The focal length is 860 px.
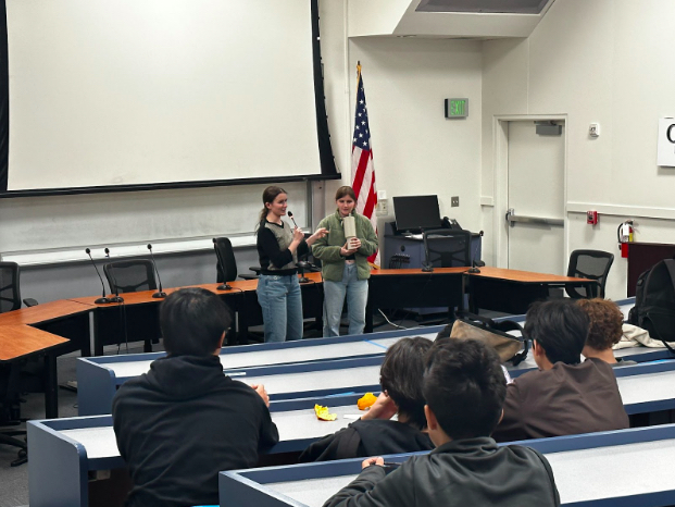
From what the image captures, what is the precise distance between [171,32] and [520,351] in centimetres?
519

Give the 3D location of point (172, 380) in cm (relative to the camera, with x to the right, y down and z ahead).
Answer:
(-51, 39, 264)

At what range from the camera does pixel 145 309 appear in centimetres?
680

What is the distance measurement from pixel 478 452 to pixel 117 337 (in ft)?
17.6

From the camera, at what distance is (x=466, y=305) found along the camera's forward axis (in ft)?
28.4

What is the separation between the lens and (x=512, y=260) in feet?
32.8

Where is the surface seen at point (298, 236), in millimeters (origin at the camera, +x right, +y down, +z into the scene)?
(-279, -120, 6125)

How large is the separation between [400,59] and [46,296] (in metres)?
4.46

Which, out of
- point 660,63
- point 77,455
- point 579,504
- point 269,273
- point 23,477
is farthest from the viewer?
point 660,63

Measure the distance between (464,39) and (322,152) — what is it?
7.44 feet

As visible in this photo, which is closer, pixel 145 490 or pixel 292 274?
pixel 145 490

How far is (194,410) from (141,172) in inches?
221

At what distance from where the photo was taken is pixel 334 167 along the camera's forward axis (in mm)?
8992

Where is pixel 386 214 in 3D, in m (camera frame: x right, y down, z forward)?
(0.53, -0.42, 9.38)

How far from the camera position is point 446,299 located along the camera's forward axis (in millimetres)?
8031

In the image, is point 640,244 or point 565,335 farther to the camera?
point 640,244

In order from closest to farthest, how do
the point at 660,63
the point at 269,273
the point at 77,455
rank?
1. the point at 77,455
2. the point at 269,273
3. the point at 660,63

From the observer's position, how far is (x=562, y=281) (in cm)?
729

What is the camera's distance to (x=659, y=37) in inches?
309

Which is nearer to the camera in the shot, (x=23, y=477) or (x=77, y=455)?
(x=77, y=455)

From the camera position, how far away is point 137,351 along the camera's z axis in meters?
7.53

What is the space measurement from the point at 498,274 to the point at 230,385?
211 inches

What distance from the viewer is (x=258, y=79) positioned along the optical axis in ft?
27.8
